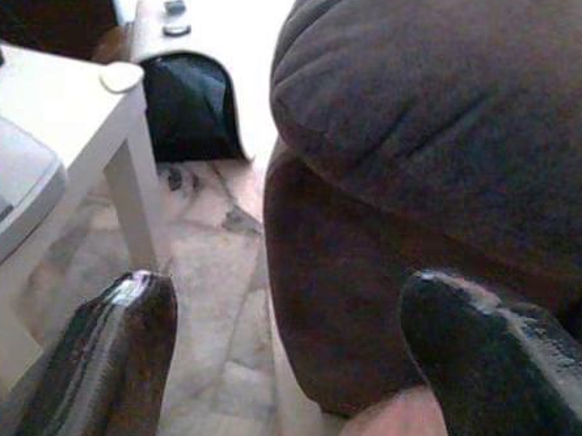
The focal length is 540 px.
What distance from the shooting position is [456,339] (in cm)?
8.6

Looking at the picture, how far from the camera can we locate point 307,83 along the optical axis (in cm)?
26.6

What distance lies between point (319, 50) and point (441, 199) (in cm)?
9.4

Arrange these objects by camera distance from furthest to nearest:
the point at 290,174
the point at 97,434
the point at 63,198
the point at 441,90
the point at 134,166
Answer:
the point at 134,166
the point at 63,198
the point at 290,174
the point at 441,90
the point at 97,434

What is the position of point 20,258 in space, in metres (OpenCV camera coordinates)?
(-0.235, 0.035, 0.446)

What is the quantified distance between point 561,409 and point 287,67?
0.785 ft

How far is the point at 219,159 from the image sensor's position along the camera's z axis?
3.318 feet

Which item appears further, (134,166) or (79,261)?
(79,261)

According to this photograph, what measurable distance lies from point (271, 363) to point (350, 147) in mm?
585

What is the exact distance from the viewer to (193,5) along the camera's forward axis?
0.90m

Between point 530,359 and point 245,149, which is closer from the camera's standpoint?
point 530,359

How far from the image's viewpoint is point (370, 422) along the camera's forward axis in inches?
14.62

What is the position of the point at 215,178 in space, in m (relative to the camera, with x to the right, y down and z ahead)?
(-0.142, -0.073, 0.997)

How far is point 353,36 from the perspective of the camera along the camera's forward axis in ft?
0.86

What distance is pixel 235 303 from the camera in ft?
2.77

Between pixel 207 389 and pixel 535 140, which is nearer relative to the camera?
pixel 535 140

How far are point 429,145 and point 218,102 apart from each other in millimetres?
703

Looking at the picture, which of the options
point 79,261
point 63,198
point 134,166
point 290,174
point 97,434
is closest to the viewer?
point 97,434

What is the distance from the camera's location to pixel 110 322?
0.07 meters

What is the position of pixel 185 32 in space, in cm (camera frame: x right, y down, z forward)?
(-16.8, -29.5, 85.7)

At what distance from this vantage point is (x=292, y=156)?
13.15 inches

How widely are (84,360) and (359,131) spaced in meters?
0.21

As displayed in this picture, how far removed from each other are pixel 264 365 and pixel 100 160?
39.6 centimetres
